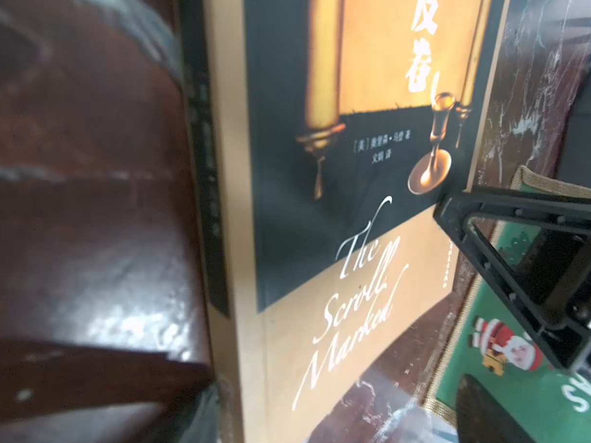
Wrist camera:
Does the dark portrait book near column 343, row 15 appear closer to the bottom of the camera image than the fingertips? No.
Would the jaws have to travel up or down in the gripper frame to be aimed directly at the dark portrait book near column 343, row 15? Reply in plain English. To aim directly at the dark portrait book near column 343, row 15, the end effector must shift, in its own frame, up.
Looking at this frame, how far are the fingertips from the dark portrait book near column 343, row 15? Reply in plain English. The dark portrait book near column 343, row 15 is located 94 millimeters from the end effector's fingertips.
